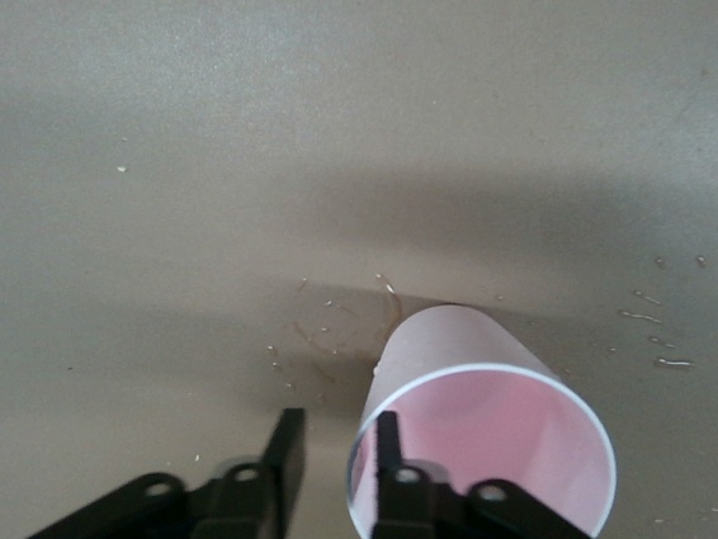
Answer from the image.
- Depth ordering question: the spot at column 222, row 521 in front of the spot at column 634, row 417 relative to the camera? Write 1 for yes and 0 for no.
- 1
